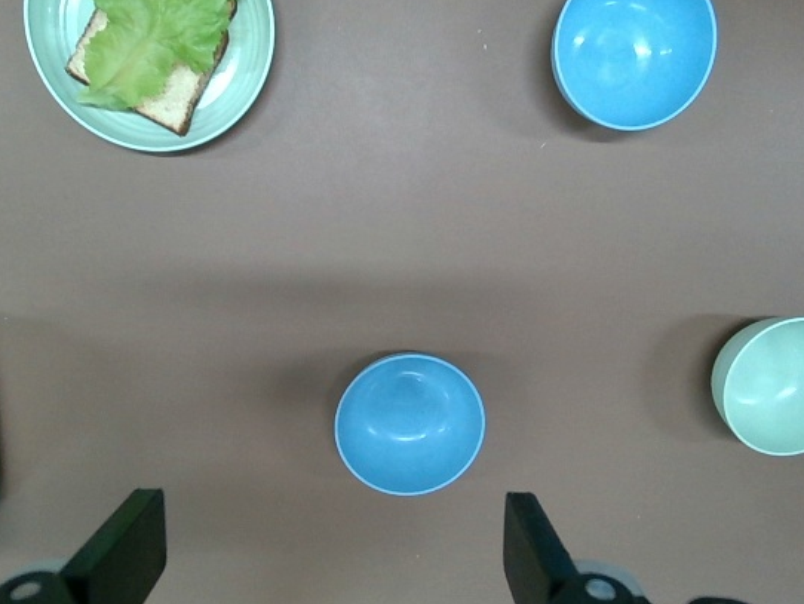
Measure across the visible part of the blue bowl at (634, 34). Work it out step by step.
Actual size: about 13.0 cm
Edges: (564, 6), (706, 77)
Apparent size = sqrt((706 - 564)^2 + (77 - 6)^2) = 159 px
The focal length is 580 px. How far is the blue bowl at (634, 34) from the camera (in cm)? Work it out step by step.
Distance from the camera = focal length * actual size / apparent size = 580 * 13.0 / 159 = 47.4 cm
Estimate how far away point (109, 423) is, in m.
0.551
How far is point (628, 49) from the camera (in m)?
0.502
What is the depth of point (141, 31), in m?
0.452
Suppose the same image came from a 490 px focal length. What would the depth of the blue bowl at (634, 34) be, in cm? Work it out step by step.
Distance from the camera = focal length * actual size / apparent size = 490 * 13.0 / 159 = 40.1 cm
